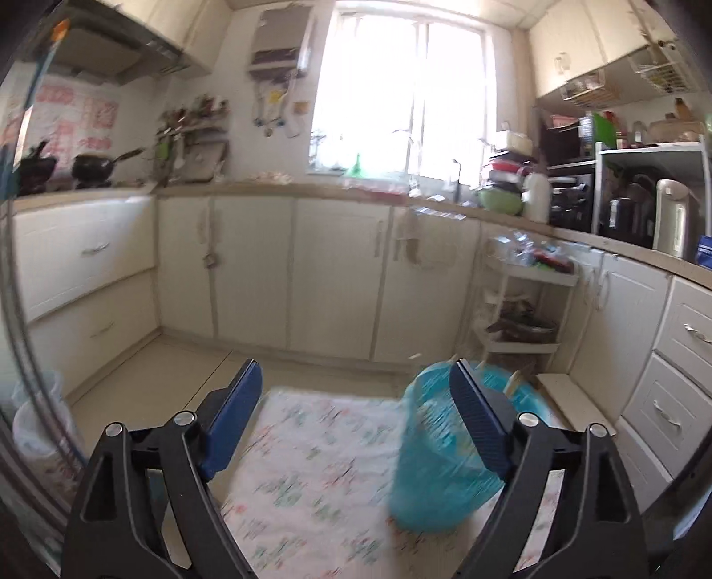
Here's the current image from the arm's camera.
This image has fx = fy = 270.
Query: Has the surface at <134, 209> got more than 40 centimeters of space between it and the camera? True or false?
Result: True
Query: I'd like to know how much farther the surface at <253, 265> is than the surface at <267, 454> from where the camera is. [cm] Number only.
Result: 79.2
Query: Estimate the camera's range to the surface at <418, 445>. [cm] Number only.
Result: 17.2
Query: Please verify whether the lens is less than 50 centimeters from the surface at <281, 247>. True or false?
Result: False
